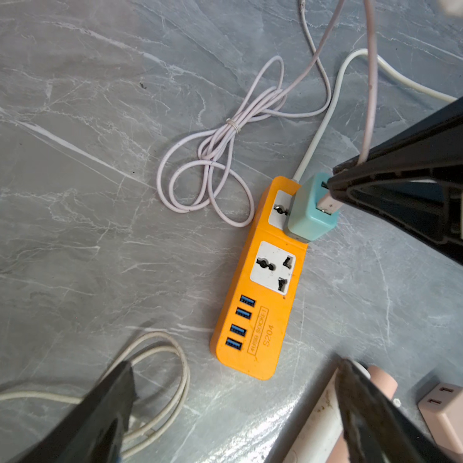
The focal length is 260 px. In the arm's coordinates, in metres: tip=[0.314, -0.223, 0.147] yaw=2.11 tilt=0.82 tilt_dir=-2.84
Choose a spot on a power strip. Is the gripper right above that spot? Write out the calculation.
Power strip: at (248, 336)
Spot straight below the gripper: (198, 343)
Gap right in the picture: about 0.034 m
Gap up in the picture: about 0.006 m
Picture right, in the arm's axes = (cos(yaw), sin(yaw)) = (cos(2.11), sin(2.11)) = (-0.513, 0.858)
Picture up, in the arm's axes = (-sin(yaw), cos(yaw)) = (-0.858, -0.513)
Move = gap right * picture right + gap up * picture up = 0.034 * (-0.513, 0.858) + 0.006 * (-0.858, -0.513) = (-0.023, 0.026) m
New position = tip + move = (0.314, -0.223) + (-0.023, 0.026) = (0.291, -0.197) m
Distance to move = sqrt((-0.023)^2 + 0.026^2) = 0.035 m
Lined up (within 0.02 m)? 0.035 >= 0.02, so no
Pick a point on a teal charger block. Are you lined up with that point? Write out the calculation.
Teal charger block: at (310, 222)
Spot straight below the gripper: (198, 343)
Gap right in the picture: about 0.075 m
Gap up in the picture: about 0.084 m
Picture right, in the arm's axes = (cos(yaw), sin(yaw)) = (cos(2.11), sin(2.11)) = (-0.513, 0.858)
Picture up, in the arm's axes = (-sin(yaw), cos(yaw)) = (-0.858, -0.513)
Move = gap right * picture right + gap up * picture up = 0.075 * (-0.513, 0.858) + 0.084 * (-0.858, -0.513) = (-0.111, 0.021) m
New position = tip + move = (0.314, -0.223) + (-0.111, 0.021) = (0.203, -0.202) m
Distance to move = sqrt((-0.111)^2 + 0.021^2) = 0.113 m
Lined up (within 0.02 m)? 0.113 >= 0.02, so no
